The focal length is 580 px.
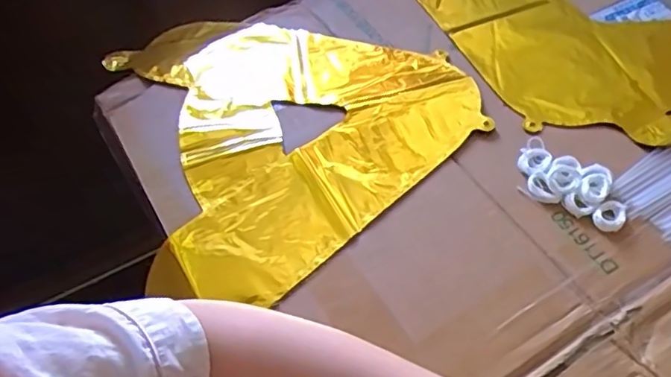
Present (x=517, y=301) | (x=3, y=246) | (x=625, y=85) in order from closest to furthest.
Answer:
(x=517, y=301)
(x=625, y=85)
(x=3, y=246)

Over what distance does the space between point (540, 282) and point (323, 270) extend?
0.555ft

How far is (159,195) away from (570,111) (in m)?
0.390

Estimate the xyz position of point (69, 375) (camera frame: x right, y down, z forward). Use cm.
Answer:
(-13.1, 9.3, 28.4)

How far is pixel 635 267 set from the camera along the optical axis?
0.447 m

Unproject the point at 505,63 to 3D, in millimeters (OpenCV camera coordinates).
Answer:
(175, -128, 590)

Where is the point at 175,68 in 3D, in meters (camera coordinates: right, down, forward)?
(-0.175, -0.131, 0.628)

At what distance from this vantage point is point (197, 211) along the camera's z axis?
20.40 inches

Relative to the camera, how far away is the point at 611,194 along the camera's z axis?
18.78 inches

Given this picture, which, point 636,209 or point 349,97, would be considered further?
point 349,97

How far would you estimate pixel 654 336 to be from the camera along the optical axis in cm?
41.3

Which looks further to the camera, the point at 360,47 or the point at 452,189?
the point at 360,47

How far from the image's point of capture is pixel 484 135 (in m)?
0.534

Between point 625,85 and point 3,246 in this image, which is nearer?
point 625,85

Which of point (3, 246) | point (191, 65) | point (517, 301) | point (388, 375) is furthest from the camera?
point (3, 246)

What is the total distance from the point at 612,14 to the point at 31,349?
63.0 cm

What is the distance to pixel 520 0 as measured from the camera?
655 mm

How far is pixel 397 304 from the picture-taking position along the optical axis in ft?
1.450

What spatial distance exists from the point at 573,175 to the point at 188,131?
0.358 meters

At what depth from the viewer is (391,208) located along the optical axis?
0.492 m

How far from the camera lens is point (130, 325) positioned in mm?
318

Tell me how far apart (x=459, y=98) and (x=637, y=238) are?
0.198 meters

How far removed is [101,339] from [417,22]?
46.8cm
